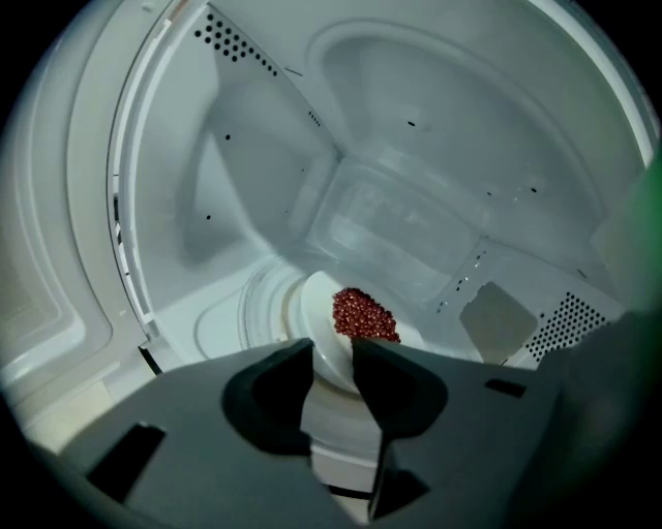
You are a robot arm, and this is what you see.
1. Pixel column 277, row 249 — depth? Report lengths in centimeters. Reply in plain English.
Looking through the camera, pixel column 277, row 249 is about 21.0 centimeters away.
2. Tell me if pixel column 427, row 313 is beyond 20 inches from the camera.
No
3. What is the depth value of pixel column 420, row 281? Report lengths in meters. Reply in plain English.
The z-distance from the camera to pixel column 420, row 281 is 0.268 meters.
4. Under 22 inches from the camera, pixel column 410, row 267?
Yes
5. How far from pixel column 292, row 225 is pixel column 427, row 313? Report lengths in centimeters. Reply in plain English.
The distance separating pixel column 427, row 313 and pixel column 292, row 225 is roughly 29.7 centimeters.
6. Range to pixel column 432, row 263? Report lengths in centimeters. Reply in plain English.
The distance between the lens and pixel column 432, row 263 is 25.0 centimeters.
